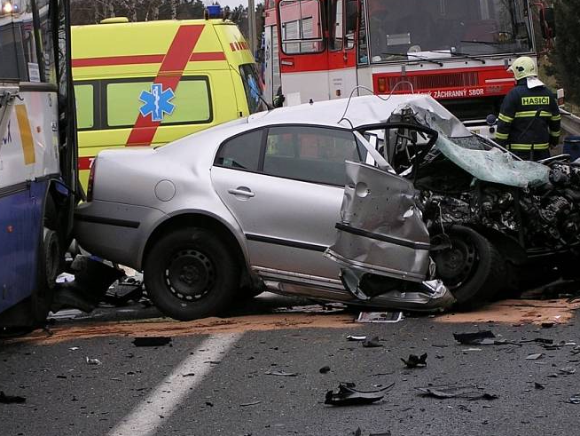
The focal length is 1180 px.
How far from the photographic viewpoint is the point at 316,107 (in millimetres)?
9254

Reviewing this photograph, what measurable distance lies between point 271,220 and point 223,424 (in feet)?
9.78

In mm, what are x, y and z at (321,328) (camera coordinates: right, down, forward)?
(225, 793, 8443)

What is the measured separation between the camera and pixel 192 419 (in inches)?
237

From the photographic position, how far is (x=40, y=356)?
787 centimetres

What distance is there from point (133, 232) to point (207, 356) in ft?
5.85

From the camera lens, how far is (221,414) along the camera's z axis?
6.13 meters

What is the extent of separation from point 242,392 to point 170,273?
2535 millimetres

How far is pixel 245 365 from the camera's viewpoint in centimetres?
728

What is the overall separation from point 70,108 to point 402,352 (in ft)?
11.3

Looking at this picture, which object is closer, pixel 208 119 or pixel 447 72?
pixel 208 119

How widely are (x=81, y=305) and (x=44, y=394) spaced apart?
2.53m

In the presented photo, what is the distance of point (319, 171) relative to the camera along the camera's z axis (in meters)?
8.80

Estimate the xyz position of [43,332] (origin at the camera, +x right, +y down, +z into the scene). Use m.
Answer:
(-1.86, 0.86, 8.88)

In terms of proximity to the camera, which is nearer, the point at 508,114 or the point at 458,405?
the point at 458,405

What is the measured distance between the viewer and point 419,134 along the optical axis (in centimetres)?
930

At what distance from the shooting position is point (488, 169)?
8961mm

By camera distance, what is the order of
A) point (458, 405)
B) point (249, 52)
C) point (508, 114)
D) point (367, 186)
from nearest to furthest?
point (458, 405)
point (367, 186)
point (508, 114)
point (249, 52)

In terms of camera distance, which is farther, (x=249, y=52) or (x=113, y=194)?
(x=249, y=52)

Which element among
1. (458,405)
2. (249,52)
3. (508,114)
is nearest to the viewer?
(458,405)

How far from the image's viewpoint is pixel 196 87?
12.7 meters

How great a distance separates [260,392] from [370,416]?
871 mm

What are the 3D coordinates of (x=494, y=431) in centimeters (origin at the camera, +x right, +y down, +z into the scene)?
(96, 100, 553)
